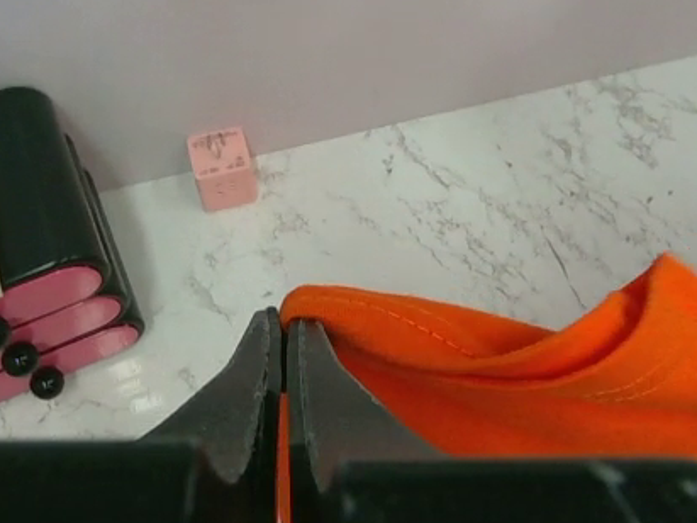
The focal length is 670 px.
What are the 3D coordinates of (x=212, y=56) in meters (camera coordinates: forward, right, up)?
(0.597, -0.125, 0.188)

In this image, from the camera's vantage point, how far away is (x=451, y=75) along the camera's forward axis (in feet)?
2.380

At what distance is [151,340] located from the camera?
0.639 m

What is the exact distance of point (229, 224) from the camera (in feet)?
2.300

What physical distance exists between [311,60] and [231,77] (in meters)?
0.079

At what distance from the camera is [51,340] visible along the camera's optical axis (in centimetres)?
54.9

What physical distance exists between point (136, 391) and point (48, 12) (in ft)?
1.120

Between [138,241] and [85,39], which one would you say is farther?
[138,241]

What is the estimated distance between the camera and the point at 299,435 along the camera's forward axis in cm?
8.1

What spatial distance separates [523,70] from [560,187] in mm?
139

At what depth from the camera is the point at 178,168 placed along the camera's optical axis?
72.2cm

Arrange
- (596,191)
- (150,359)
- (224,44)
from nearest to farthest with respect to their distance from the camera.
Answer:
1. (224,44)
2. (150,359)
3. (596,191)

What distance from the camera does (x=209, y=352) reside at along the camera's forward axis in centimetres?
63.6

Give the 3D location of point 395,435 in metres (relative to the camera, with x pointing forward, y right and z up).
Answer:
(0.084, 0.006, -0.021)

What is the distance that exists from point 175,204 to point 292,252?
142 mm

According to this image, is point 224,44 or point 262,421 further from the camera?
point 224,44

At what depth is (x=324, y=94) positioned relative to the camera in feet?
2.257

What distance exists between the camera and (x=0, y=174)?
0.507 m

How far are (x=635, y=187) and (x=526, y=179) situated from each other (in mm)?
115

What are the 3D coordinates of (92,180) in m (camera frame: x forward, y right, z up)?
(0.688, -0.274, 0.086)

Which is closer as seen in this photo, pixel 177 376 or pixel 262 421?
pixel 262 421

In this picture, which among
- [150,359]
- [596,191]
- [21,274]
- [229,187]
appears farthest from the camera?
[596,191]

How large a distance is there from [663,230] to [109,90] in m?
0.573
